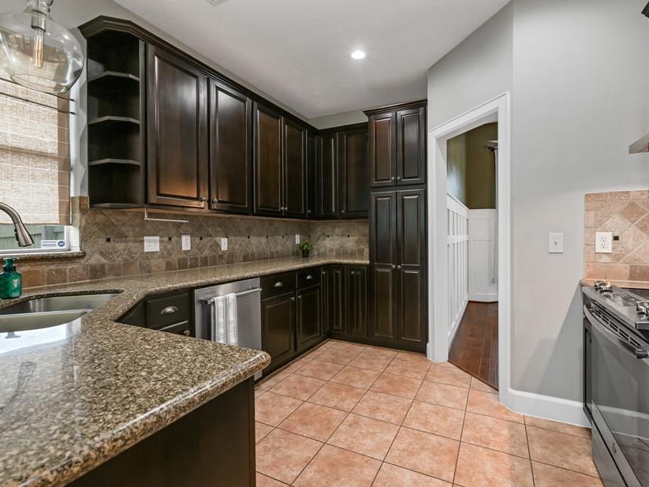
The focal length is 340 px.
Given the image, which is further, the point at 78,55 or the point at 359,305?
the point at 359,305

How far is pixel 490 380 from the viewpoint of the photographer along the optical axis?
9.00 feet

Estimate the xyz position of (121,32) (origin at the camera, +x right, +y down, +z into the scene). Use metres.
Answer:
(-1.29, -1.34, 2.20)

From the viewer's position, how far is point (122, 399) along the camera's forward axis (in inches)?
24.7

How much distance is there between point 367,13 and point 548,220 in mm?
1958

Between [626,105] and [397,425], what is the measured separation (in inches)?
96.3

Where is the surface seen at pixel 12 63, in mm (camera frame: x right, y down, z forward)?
(-1088, -629, 1226)

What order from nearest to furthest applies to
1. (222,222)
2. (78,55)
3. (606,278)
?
(78,55)
(606,278)
(222,222)

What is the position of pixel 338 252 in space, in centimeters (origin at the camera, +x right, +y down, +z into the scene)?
(20, 13, 449)

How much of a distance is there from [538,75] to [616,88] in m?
0.45

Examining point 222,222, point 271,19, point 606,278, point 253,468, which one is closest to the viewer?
point 253,468

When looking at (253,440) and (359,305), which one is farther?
(359,305)

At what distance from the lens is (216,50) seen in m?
3.02

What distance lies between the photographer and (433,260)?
10.4 feet

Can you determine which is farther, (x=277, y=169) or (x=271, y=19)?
(x=277, y=169)

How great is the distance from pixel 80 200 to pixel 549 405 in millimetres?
3373

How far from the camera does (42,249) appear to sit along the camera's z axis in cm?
212

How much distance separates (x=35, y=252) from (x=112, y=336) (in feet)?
4.94

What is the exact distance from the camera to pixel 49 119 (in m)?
2.17

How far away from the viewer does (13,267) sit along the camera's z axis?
5.68ft

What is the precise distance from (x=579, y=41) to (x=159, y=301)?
3.08 meters

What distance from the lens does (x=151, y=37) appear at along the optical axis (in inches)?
90.2

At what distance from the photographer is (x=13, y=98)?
201 cm
